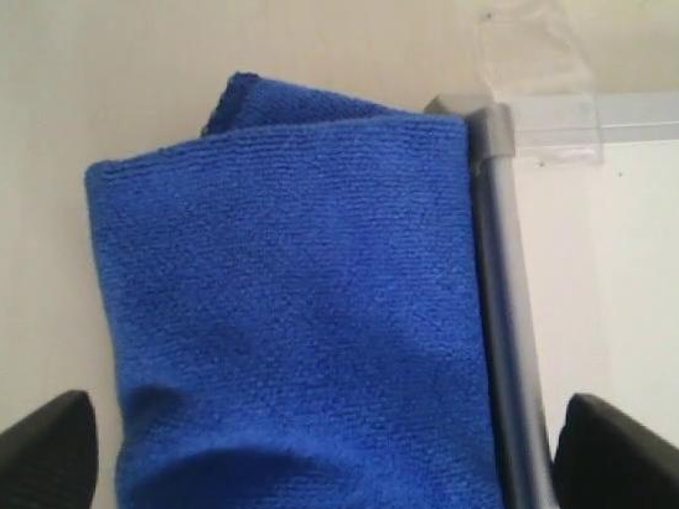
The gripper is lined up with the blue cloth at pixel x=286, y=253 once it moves 0.3 inches left and 1.4 inches up.
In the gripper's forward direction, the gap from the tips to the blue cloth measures 0.3 inches.
